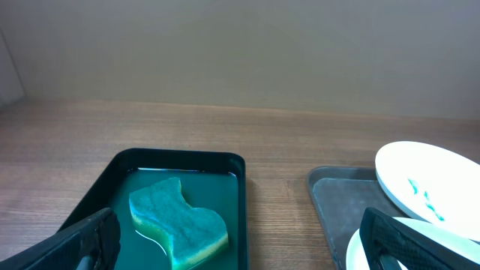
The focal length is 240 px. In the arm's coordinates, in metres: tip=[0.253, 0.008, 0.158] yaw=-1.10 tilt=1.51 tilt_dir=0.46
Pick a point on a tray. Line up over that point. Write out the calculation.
Tray: pixel (338, 202)
Where the gripper would land: below the picture
Offset right in the picture ≈ 0.153 m
Offset up in the picture ≈ 0.189 m
Picture right, in the arm's axes = (cos(yaw), sin(yaw)) = (cos(-1.10), sin(-1.10)) = (0.454, -0.891)
Picture up, in the arm's axes = (-sin(yaw), cos(yaw)) = (0.891, 0.454)
Move = offset right · picture right + offset up · picture up = 0.153 · (0.454, -0.891) + 0.189 · (0.891, 0.454) = (0.238, -0.051) m
Target = tip + move = (0.253, 0.008) + (0.238, -0.051) = (0.491, -0.043) m
Length of the move = √(0.238² + (-0.051)²) = 0.243 m
Lined up to begin with (within 0.02 m)? 0.243 ≥ 0.02, so no
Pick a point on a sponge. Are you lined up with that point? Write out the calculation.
Sponge: pixel (176, 220)
Where the gripper would land: below the picture
Offset right in the picture ≈ -0.060 m
Offset up in the picture ≈ 0.119 m
Picture right, in the arm's axes = (cos(yaw), sin(yaw)) = (cos(-1.10), sin(-1.10)) = (0.454, -0.891)
Picture up, in the arm's axes = (-sin(yaw), cos(yaw)) = (0.891, 0.454)
Move = offset right · picture right + offset up · picture up = -0.060 · (0.454, -0.891) + 0.119 · (0.891, 0.454) = (0.079, 0.107) m
Target = tip + move = (0.253, 0.008) + (0.079, 0.107) = (0.332, 0.115) m
Length of the move = √(0.079² + 0.107²) = 0.133 m
Lined up (within 0.02 m)? 0.133 ≥ 0.02, so no
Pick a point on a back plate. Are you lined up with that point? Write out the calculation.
Back plate: pixel (427, 187)
Where the gripper would land: below the picture
Offset right in the picture ≈ 0.301 m
Offset up in the picture ≈ 0.218 m
Picture right, in the arm's axes = (cos(yaw), sin(yaw)) = (cos(-1.10), sin(-1.10)) = (0.454, -0.891)
Picture up, in the arm's axes = (-sin(yaw), cos(yaw)) = (0.891, 0.454)
Move = offset right · picture right + offset up · picture up = 0.301 · (0.454, -0.891) + 0.218 · (0.891, 0.454) = (0.331, -0.169) m
Target = tip + move = (0.253, 0.008) + (0.331, -0.169) = (0.584, -0.161) m
Length of the move = √(0.331² + (-0.169)²) = 0.372 m
Lined up (within 0.02 m)? 0.372 ≥ 0.02, so no
